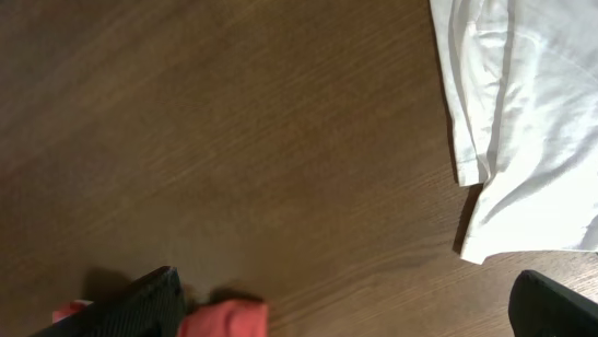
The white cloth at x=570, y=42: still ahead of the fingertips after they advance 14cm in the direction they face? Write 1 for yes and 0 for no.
1
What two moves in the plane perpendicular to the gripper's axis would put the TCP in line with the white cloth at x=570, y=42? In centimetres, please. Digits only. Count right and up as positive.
17.8, 3.7
